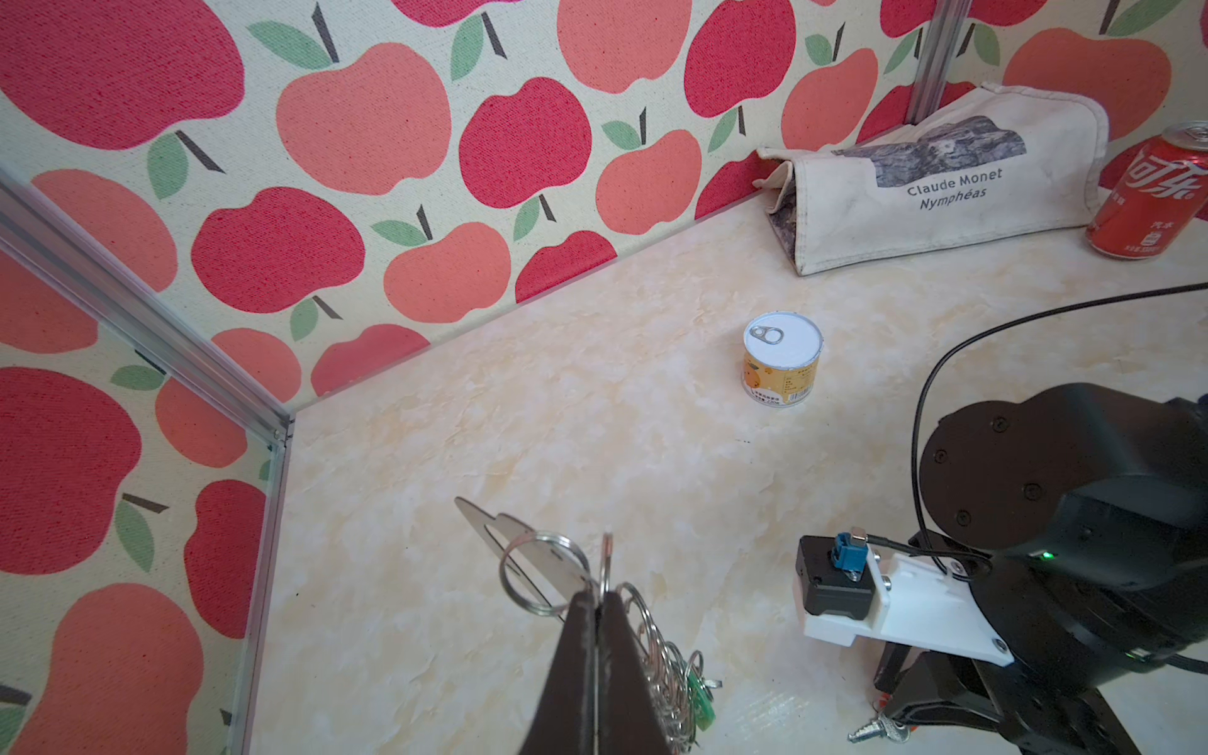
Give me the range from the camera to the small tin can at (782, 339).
Somewhere near 17.0 in.

